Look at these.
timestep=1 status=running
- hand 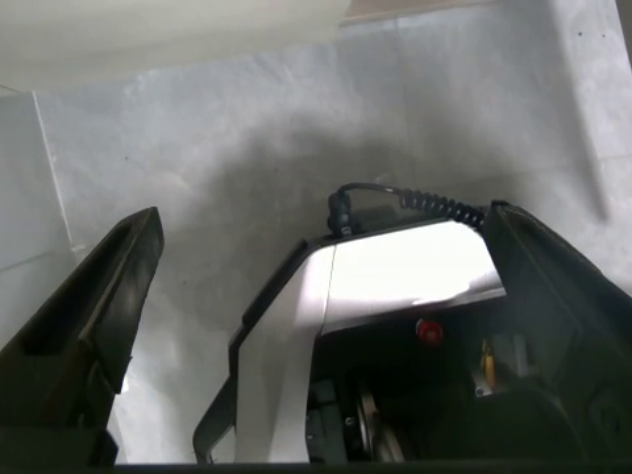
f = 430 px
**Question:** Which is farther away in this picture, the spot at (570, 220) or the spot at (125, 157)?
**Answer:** the spot at (570, 220)

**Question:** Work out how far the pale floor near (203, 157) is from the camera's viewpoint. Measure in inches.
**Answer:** 25.9 inches

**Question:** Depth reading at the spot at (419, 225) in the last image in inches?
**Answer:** 18.3 inches

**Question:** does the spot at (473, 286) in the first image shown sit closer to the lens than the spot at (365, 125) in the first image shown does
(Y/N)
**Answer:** Y

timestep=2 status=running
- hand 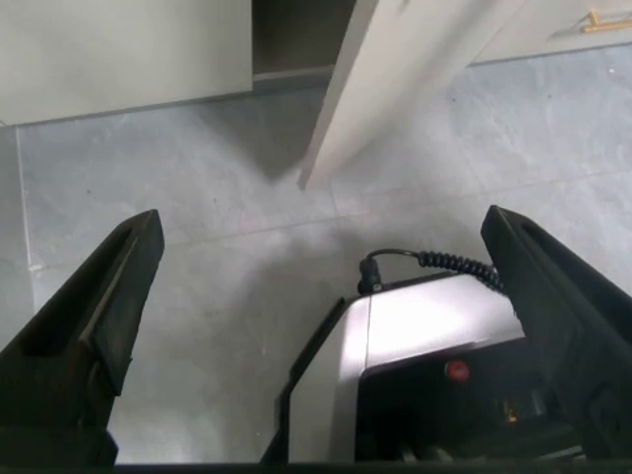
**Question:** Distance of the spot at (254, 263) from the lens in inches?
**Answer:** 31.1 inches

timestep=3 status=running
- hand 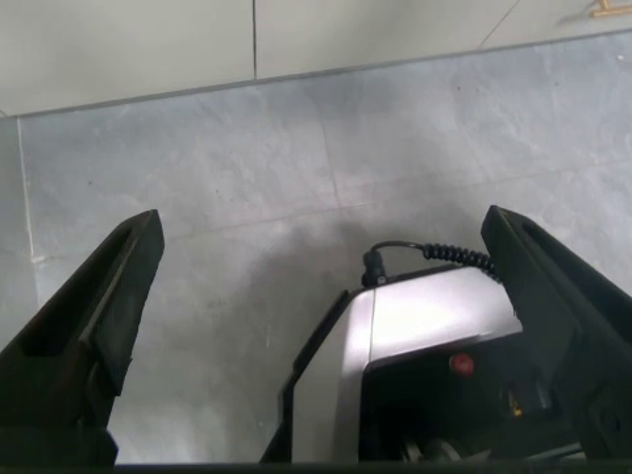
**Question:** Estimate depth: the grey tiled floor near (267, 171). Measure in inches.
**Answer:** 32.0 inches

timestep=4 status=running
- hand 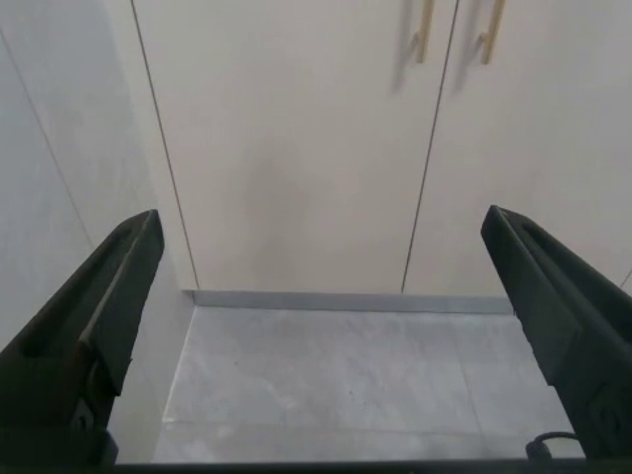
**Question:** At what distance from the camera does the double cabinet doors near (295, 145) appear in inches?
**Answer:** 26.5 inches

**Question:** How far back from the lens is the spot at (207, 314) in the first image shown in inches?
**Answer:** 28.0 inches

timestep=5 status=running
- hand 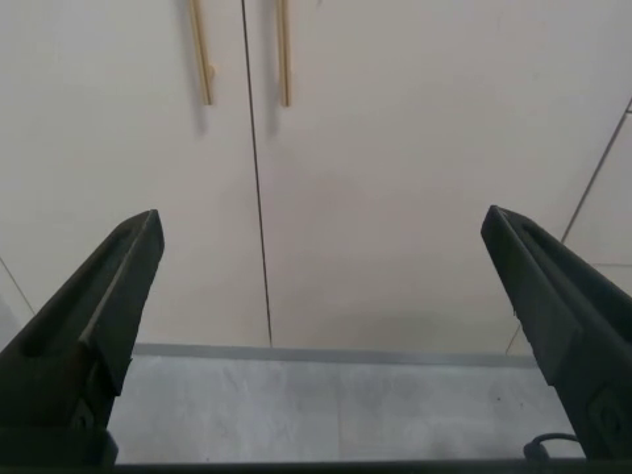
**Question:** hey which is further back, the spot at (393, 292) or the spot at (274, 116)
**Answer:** the spot at (393, 292)

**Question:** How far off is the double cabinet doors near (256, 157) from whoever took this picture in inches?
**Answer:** 20.8 inches

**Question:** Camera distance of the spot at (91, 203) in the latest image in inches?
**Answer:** 22.9 inches

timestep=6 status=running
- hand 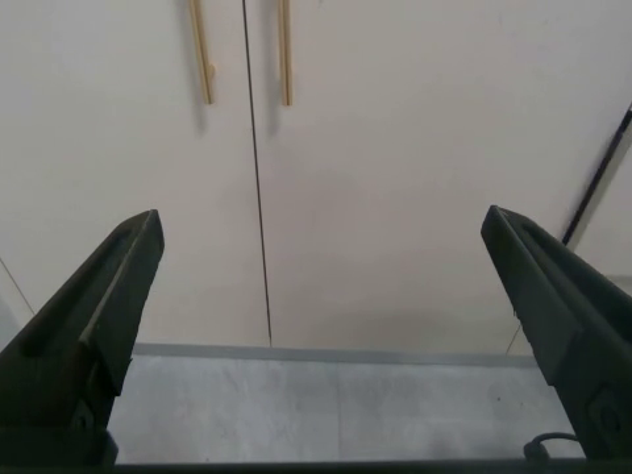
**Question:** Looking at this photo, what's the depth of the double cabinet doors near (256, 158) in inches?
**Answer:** 20.8 inches

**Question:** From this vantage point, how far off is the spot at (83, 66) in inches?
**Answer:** 18.0 inches

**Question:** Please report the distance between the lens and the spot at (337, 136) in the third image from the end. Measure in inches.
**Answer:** 26.1 inches

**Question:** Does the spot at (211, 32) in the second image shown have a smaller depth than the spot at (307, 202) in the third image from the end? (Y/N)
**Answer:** Y

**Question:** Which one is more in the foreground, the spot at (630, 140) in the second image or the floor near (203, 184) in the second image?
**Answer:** the floor near (203, 184) in the second image

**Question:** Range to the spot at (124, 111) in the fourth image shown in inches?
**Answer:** 24.2 inches

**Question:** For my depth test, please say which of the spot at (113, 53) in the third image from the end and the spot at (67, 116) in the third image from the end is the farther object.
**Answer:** the spot at (113, 53) in the third image from the end

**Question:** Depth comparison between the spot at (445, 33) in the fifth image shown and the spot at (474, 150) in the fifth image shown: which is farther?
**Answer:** the spot at (474, 150) in the fifth image shown

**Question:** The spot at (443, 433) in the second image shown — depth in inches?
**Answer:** 21.2 inches

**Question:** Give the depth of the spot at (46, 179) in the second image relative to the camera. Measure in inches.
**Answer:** 29.9 inches

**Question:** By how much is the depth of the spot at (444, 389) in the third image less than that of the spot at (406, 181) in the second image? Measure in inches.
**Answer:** 12.4 inches

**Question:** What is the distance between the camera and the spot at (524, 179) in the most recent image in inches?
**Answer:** 21.3 inches

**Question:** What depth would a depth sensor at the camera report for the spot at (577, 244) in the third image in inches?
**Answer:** 34.2 inches

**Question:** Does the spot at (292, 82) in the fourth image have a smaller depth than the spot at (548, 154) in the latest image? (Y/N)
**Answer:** N

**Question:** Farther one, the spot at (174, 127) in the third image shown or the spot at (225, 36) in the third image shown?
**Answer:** the spot at (174, 127) in the third image shown

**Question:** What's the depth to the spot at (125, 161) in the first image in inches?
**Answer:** 25.4 inches

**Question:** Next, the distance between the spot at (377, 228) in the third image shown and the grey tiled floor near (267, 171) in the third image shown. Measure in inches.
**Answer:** 9.1 inches

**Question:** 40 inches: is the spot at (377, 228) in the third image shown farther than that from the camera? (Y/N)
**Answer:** N

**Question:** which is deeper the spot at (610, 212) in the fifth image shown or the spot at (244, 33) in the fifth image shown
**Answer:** the spot at (610, 212) in the fifth image shown

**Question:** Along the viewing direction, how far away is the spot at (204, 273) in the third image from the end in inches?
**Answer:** 33.8 inches

